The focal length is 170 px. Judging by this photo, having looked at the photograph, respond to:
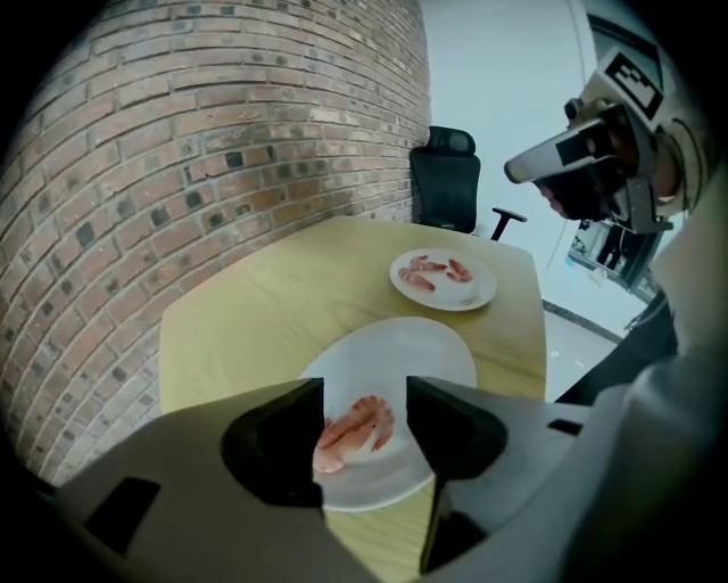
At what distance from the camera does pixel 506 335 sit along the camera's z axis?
0.157 metres

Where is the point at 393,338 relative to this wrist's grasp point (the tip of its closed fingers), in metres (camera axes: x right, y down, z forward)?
(0.018, -0.009, 0.053)

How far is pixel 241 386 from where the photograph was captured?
0.462ft

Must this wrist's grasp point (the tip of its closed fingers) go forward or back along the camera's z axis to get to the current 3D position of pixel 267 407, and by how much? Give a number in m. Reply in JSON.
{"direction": "back", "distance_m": 0.057}

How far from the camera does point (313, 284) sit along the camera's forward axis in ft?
0.879

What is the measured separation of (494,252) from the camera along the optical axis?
0.298m

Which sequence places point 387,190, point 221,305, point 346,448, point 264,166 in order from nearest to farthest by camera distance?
1. point 346,448
2. point 221,305
3. point 264,166
4. point 387,190

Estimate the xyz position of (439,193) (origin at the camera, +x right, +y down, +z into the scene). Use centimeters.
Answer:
(45.3, -62.6, 93.0)

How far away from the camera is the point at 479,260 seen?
278 mm

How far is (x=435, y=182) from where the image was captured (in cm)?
90.3

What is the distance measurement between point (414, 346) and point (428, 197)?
1.049m

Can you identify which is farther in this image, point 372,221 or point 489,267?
point 372,221

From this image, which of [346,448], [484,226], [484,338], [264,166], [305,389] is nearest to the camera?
[305,389]

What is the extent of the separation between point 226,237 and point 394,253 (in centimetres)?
41.3

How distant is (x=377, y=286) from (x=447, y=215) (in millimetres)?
1036

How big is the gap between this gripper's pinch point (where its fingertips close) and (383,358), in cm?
4.5

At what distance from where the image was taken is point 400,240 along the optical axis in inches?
14.29

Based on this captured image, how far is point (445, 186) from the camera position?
921 millimetres

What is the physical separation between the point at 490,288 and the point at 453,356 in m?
0.129

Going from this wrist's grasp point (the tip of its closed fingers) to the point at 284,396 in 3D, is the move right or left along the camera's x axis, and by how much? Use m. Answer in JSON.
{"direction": "left", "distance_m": 0.043}

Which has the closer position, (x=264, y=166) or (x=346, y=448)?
(x=346, y=448)

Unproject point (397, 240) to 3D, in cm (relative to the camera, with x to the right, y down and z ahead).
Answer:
(6.8, -11.6, 36.5)

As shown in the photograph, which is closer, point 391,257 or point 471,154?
point 391,257

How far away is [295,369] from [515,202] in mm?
1516

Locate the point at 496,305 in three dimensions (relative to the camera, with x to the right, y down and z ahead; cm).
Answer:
(16.9, 1.6, 19.2)

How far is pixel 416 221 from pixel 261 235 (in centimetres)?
110.2

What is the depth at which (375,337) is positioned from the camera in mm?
163
